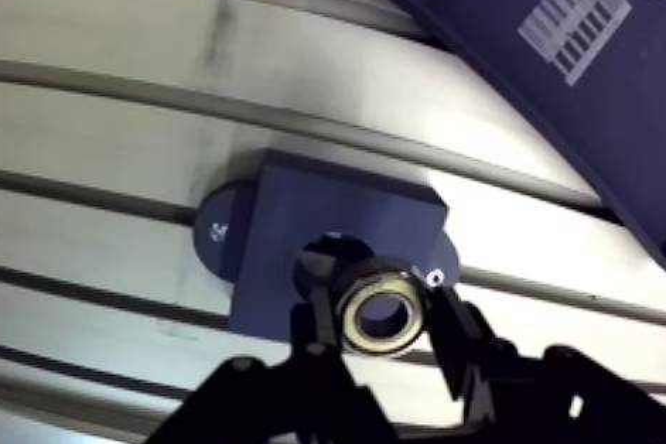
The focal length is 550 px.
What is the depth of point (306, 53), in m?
0.202
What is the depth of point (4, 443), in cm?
27.7
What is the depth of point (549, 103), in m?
0.205
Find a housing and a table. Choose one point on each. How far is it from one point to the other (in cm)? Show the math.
Housing: at (286, 225), depth ≈ 20.8 cm
Table: at (88, 139), depth ≈ 21.5 cm
Gap in the image plane ≈ 9.2 cm
Depth gap = 21.5 - 20.8 = 0.7 cm
Total distance = √(gap in the image plane² + depth gap²) = √(9.2² + 0.7²) = 9.2 cm
